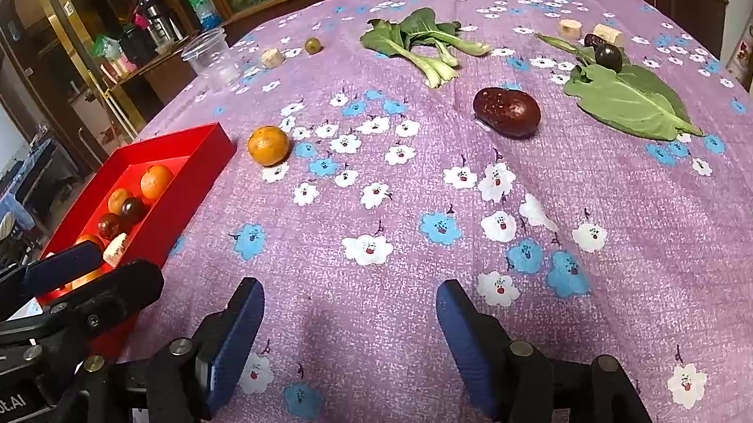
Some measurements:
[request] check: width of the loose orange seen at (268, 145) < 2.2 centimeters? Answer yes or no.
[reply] no
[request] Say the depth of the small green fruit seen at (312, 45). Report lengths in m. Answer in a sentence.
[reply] The distance from the camera to the small green fruit seen at (312, 45) is 0.403 meters.
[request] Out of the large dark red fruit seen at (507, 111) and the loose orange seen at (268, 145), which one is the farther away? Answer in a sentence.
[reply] Between the large dark red fruit seen at (507, 111) and the loose orange seen at (268, 145), the greater distance from the camera belongs to the loose orange.
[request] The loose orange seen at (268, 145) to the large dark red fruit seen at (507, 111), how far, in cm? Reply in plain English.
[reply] Straight-line distance, the loose orange seen at (268, 145) to the large dark red fruit seen at (507, 111): 17.3 centimeters.
